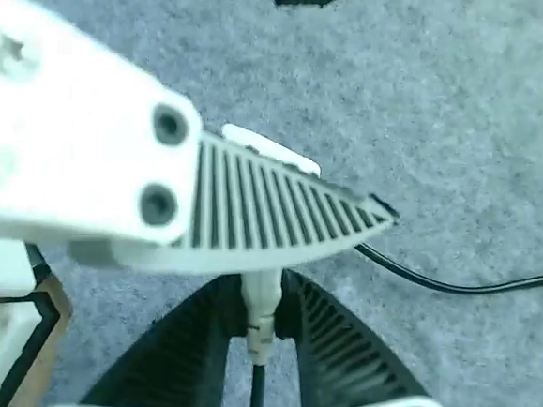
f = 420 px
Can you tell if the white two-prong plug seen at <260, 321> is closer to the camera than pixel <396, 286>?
yes
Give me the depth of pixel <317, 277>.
19.2 centimetres
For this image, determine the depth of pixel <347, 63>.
21.3 centimetres
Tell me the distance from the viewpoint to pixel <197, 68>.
21.2 centimetres
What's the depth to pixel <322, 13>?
21.9 centimetres
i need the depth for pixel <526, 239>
19.5 centimetres
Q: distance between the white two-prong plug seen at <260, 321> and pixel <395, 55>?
16.0 centimetres
